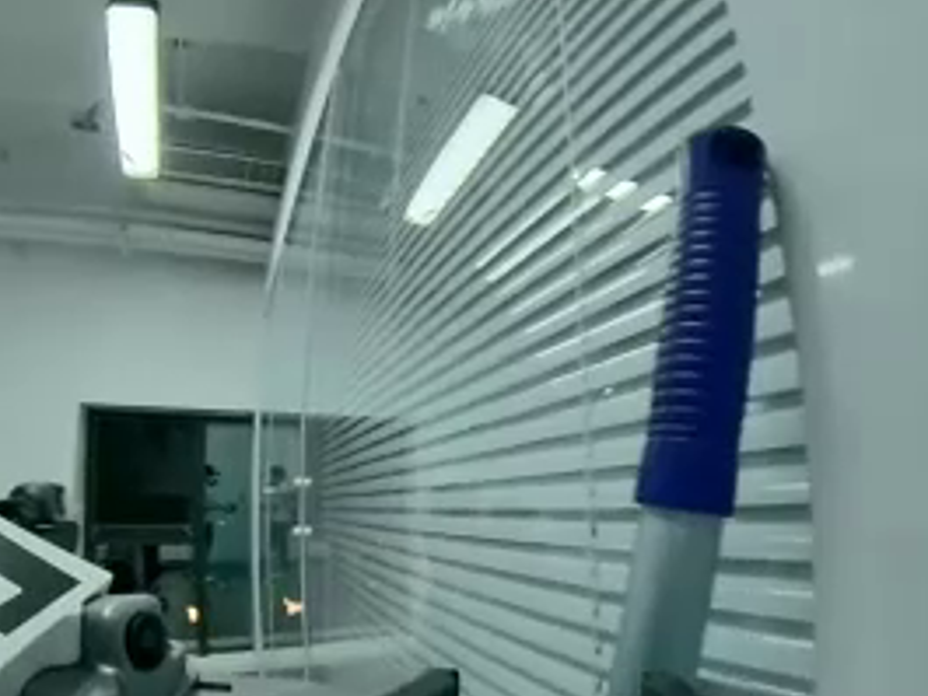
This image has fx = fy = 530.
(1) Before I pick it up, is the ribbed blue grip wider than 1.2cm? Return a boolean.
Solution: true
